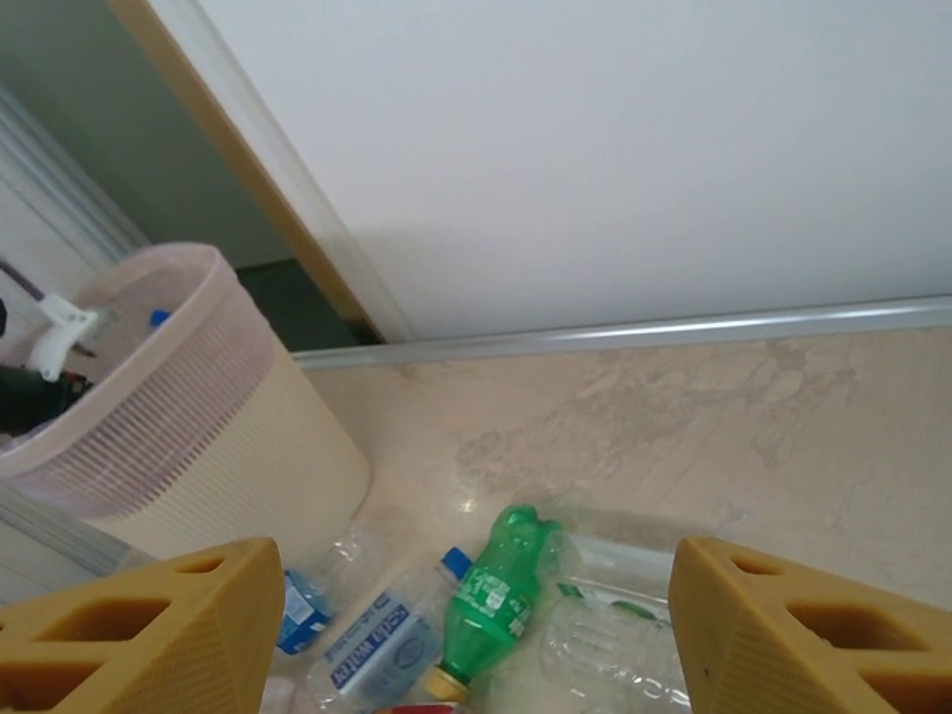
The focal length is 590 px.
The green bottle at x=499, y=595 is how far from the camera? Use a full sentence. The green bottle at x=499, y=595 is at a depth of 44.7 cm.
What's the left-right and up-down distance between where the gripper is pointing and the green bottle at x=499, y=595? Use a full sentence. The gripper is lined up with the green bottle at x=499, y=595 once it moves 1.7 cm right and 29.5 cm down.
